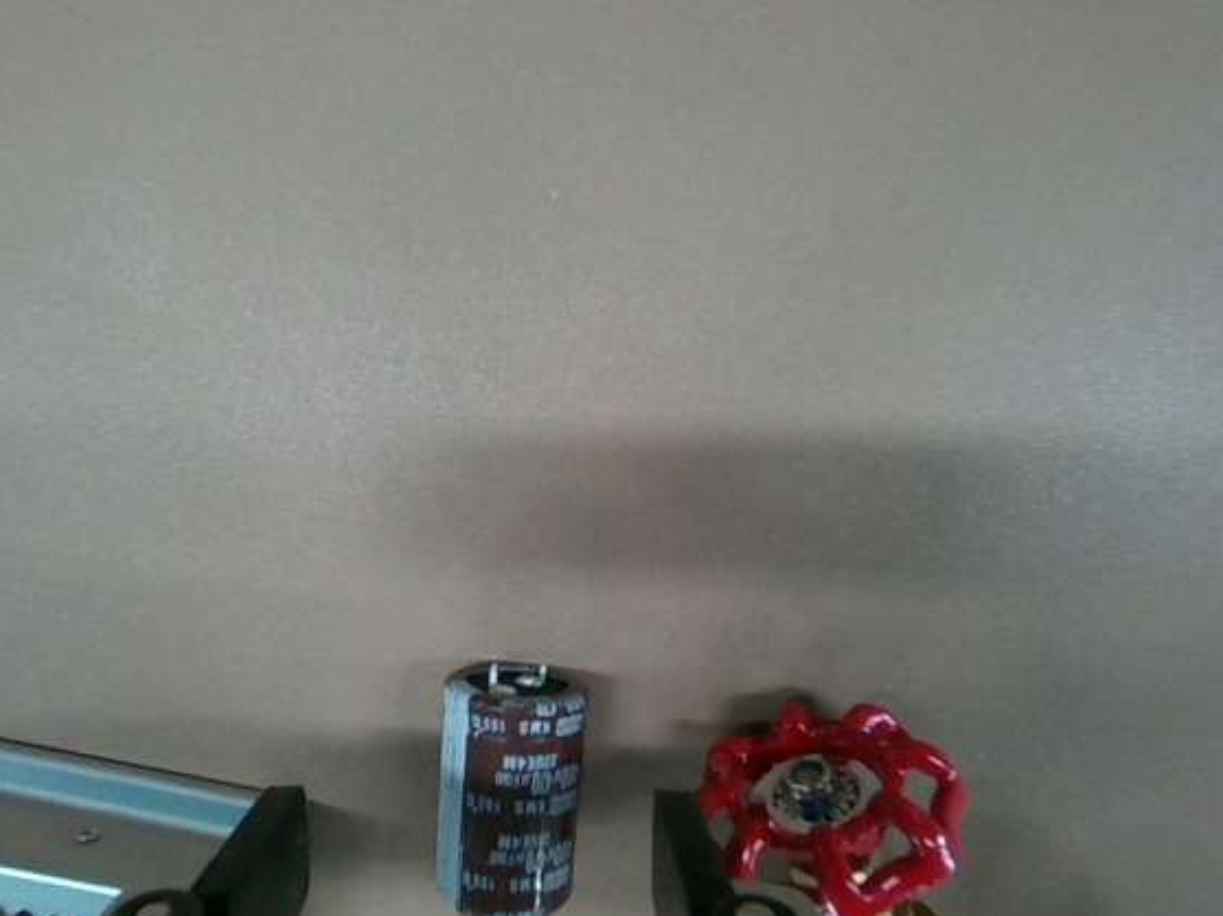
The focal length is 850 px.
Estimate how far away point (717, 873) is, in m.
0.126
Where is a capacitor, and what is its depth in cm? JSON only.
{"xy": [513, 792], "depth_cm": 16.5}
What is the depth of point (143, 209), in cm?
18.5
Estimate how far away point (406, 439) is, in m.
0.187
